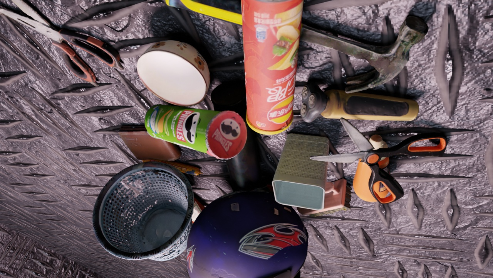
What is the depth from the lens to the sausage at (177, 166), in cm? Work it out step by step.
Edge pixels: (143, 159), (200, 174)
Physical span across the view ≈ 14.7 cm
Apparent span = sqrt((200 - 143)^2 + (174 - 159)^2) = 59 px
Focal length ≈ 350 px
Distance = focal length * physical span / apparent span = 350 * 14.7 / 59 = 87.2 cm
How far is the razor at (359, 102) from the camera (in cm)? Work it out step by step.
Edge pixels: (301, 105), (418, 105)
Physical span across the view ≈ 17.5 cm
Apparent span = 418 - 301 = 117 px
Distance = focal length * physical span / apparent span = 350 * 17.5 / 117 = 52.4 cm
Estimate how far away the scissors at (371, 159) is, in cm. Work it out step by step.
Edge pixels: (310, 157), (446, 140)
Physical span across the view ≈ 22.1 cm
Apparent span = sqrt((446 - 310)^2 + (157 - 140)^2) = 137 px
Distance = focal length * physical span / apparent span = 350 * 22.1 / 137 = 56.5 cm
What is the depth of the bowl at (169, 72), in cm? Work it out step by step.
Edge pixels: (137, 72), (209, 72)
Physical span across the view ≈ 11.4 cm
Apparent span = 209 - 137 = 72 px
Distance = focal length * physical span / apparent span = 350 * 11.4 / 72 = 55.4 cm
